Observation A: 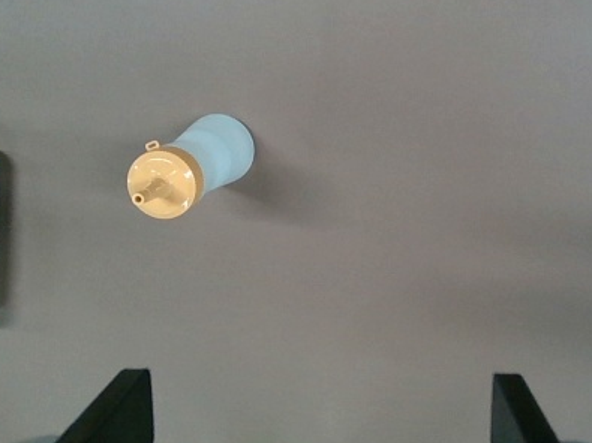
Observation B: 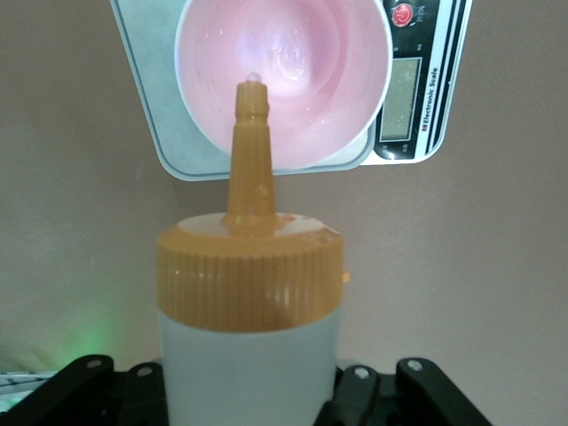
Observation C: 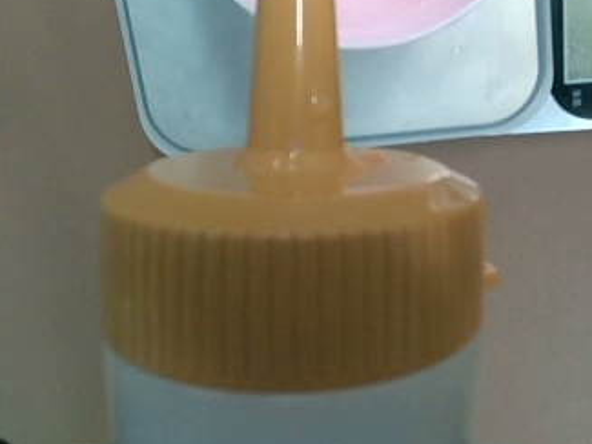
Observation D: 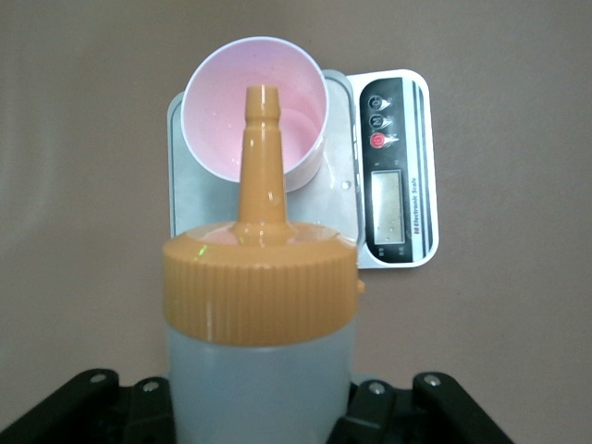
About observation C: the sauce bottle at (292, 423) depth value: 7.6 centimetres
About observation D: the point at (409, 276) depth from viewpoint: 27.7 centimetres
